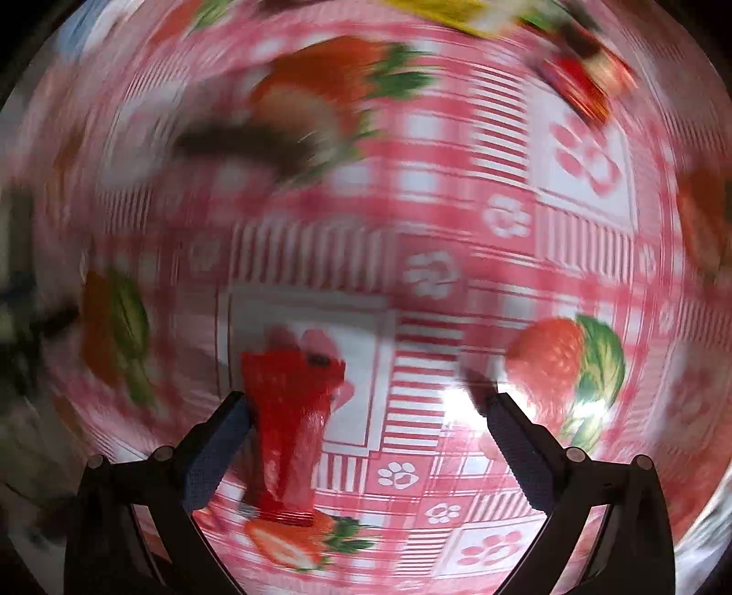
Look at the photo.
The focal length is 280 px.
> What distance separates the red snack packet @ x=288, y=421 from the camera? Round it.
It's roughly 9 cm from the lens.
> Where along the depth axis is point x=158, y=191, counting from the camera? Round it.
That's 9 cm.
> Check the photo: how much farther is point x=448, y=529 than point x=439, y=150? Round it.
Point x=448, y=529 is 3 cm farther back.
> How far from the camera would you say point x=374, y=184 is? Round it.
9 cm or so.
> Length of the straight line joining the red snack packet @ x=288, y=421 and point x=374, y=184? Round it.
Approximately 9 cm.
